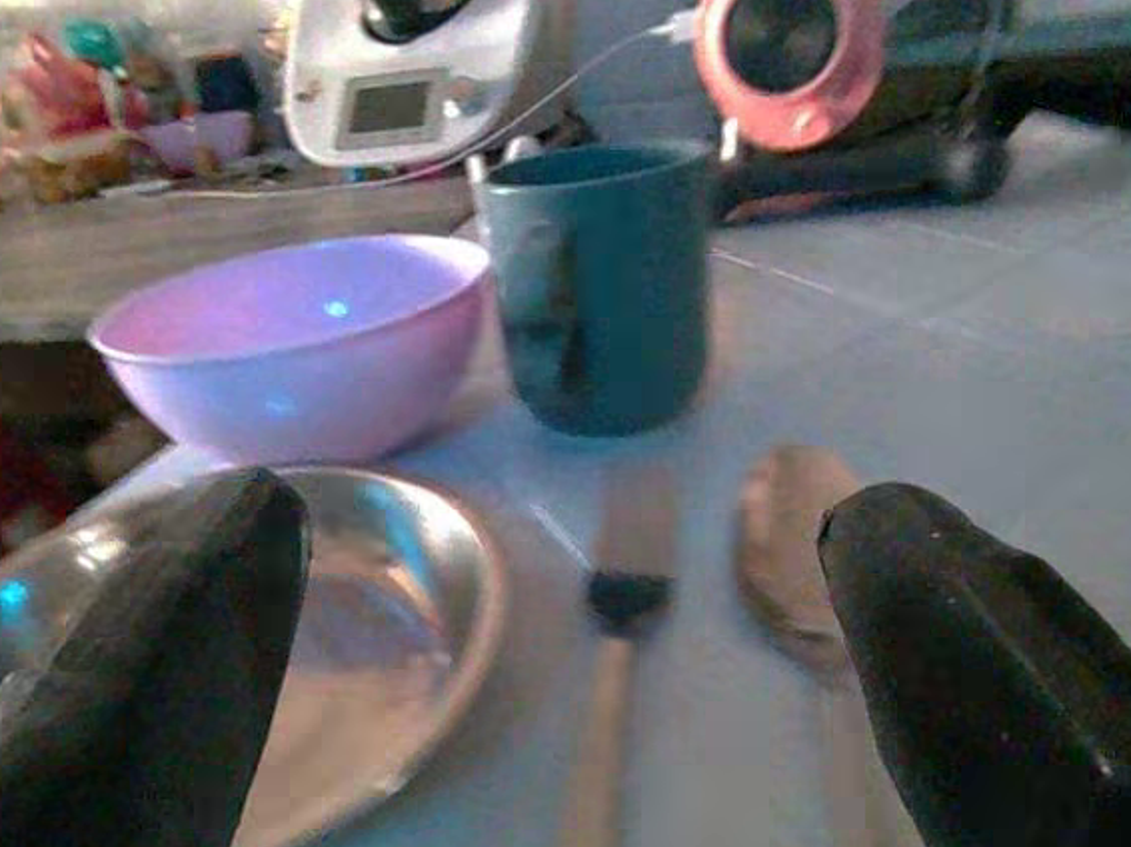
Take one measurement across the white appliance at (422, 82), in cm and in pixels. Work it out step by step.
True size ≈ 29.4 cm
Edges: (286, 82), (558, 82)
Size in pixels = 558 - 286 = 272 px
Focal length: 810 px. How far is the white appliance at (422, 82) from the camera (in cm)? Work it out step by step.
Depth = focal length × true size / size in pixels = 810 × 29.4 / 272 = 87.6 cm
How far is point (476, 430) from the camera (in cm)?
29.6
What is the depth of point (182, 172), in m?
1.007
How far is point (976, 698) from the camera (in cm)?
6.9
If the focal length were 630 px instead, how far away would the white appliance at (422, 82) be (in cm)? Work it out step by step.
Depth = focal length × true size / size in pixels = 630 × 29.4 / 272 = 68.1 cm
